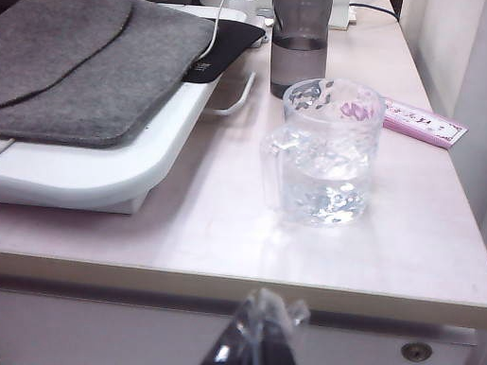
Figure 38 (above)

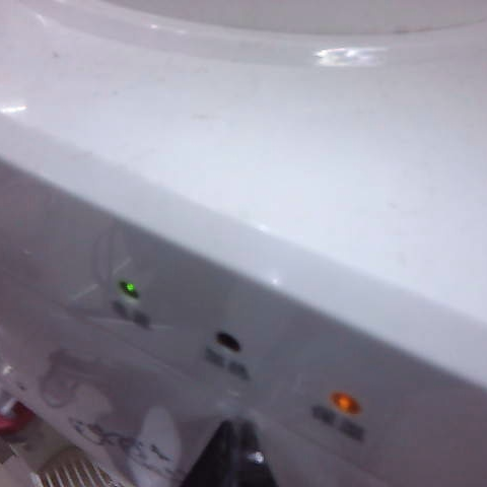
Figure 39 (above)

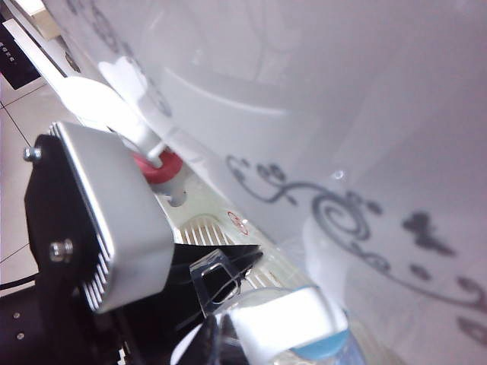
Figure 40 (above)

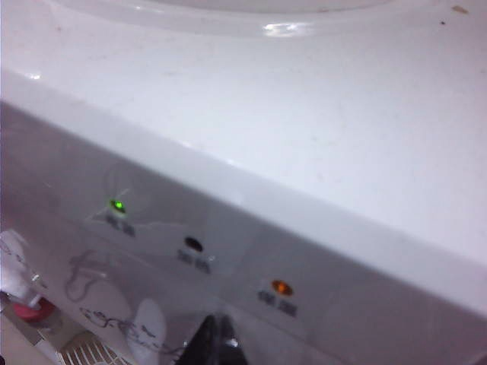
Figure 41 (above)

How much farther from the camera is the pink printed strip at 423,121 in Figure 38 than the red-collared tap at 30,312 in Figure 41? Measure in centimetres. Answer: 25.5
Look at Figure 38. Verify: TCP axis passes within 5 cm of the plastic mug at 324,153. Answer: No.
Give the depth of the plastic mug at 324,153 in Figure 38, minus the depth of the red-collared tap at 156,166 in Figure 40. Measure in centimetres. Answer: 15.3
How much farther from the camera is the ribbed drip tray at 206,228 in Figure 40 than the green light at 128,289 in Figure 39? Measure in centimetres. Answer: 25.6
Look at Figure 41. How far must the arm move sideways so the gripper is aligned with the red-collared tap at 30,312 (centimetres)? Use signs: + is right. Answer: -14.0
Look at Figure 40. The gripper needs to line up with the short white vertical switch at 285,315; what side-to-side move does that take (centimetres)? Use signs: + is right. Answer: +2.0
